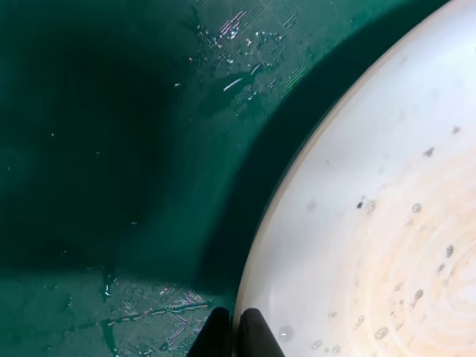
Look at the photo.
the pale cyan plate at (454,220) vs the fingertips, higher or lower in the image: Higher.
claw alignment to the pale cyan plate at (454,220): Right 69 mm / up 18 mm.
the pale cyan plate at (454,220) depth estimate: 110 mm.
